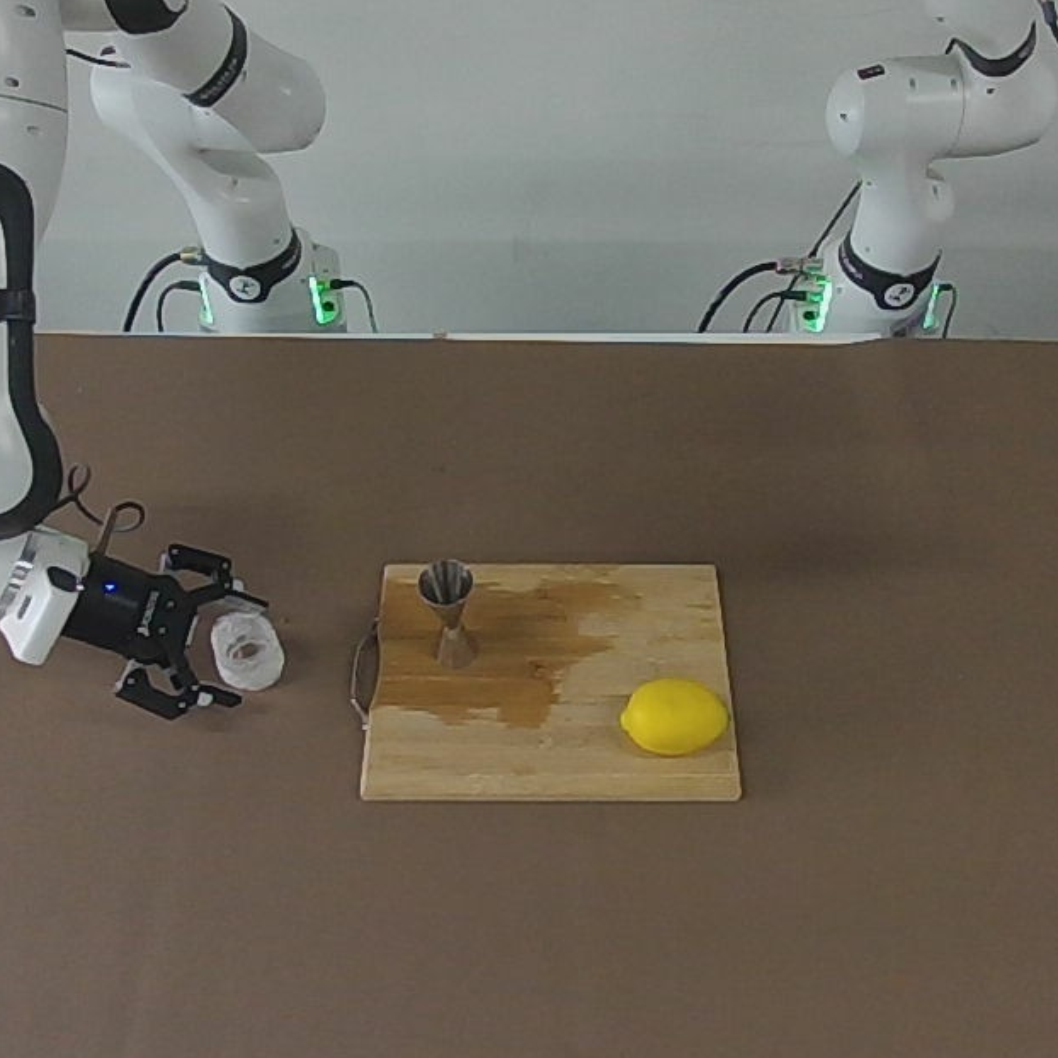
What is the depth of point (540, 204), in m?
1.849
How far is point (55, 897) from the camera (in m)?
0.857
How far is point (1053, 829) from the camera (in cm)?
89.9
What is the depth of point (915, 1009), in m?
0.812
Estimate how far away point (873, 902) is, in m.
0.861
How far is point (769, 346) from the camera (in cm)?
124.9
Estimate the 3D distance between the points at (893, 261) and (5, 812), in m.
1.119
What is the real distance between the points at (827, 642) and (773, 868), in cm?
23.5
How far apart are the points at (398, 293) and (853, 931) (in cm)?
150.5
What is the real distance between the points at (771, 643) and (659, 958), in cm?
31.5
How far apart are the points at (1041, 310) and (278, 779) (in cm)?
178.8
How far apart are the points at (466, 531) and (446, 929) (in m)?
0.399
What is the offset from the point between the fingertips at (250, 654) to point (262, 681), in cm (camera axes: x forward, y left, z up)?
0.0, -1.1, -2.5
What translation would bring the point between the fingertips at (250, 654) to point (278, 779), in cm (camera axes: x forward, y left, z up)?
-4.1, -3.6, -10.6
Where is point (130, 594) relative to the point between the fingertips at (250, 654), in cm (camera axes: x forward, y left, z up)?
-9.1, 7.4, 6.0
